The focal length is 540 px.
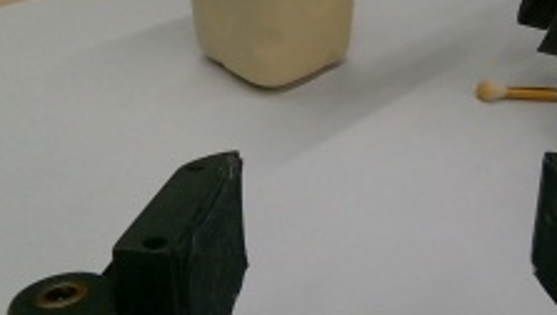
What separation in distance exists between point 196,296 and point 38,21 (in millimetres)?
397

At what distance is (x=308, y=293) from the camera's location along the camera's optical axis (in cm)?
22.4

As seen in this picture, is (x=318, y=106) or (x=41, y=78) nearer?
(x=318, y=106)

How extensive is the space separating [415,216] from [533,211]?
61mm

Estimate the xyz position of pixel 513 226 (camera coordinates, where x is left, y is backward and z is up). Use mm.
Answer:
(-114, -249, -33)

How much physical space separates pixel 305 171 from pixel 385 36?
0.168 metres

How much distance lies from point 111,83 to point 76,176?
0.087 metres

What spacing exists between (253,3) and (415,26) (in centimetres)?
16.3

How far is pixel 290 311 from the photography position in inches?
8.53

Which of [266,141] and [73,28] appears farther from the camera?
[73,28]

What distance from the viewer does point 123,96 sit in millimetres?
343

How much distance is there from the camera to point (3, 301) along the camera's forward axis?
0.745 ft

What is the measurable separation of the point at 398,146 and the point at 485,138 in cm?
5.3

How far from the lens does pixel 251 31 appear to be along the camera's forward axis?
317 millimetres

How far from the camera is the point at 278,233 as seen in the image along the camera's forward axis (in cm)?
25.0

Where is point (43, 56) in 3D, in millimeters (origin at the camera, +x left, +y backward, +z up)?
(151, -382, 65)

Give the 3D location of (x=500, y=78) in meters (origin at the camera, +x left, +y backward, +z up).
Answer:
(-0.152, -0.356, 0.054)

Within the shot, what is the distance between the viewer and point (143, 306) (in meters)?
0.077

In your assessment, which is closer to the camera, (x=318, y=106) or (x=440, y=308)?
(x=440, y=308)

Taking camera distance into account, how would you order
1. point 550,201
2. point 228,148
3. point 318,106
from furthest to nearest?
1. point 318,106
2. point 228,148
3. point 550,201

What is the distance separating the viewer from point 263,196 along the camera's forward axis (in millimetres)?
271

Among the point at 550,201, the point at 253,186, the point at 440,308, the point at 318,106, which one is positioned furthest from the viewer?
the point at 318,106

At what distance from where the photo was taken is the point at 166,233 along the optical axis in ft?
0.261
